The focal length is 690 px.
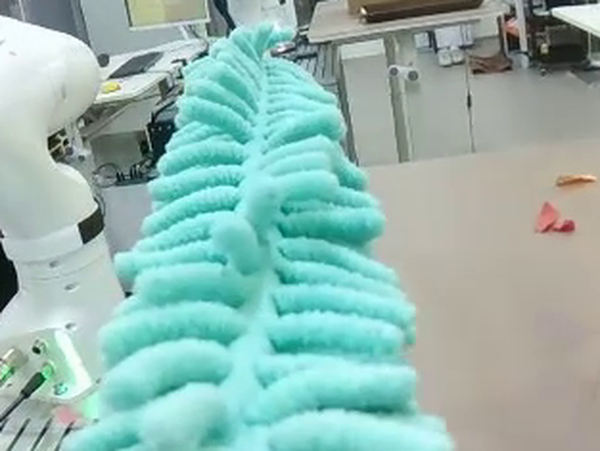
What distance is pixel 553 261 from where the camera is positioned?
0.598m

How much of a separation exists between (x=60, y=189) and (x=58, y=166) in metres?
0.029

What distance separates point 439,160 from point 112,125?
6.054 ft

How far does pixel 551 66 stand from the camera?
16.500ft

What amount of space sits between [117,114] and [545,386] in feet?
7.316

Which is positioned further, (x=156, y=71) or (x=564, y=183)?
(x=156, y=71)

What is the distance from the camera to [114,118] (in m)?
2.461

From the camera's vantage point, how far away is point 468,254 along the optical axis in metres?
0.639

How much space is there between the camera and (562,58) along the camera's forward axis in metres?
5.126

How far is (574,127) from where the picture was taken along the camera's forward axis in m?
3.604

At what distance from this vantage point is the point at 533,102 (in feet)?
13.759

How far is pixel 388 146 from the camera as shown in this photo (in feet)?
11.593

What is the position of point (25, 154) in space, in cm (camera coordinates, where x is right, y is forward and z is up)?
(-27.6, 65.7, 7.1)

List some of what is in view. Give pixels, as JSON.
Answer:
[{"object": "duster", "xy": [261, 304]}]

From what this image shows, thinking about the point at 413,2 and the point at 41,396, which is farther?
the point at 413,2

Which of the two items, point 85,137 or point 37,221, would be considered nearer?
point 37,221

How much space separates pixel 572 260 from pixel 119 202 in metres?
2.033

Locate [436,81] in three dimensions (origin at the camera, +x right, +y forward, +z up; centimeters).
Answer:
(99.3, 485.4, 102.7)
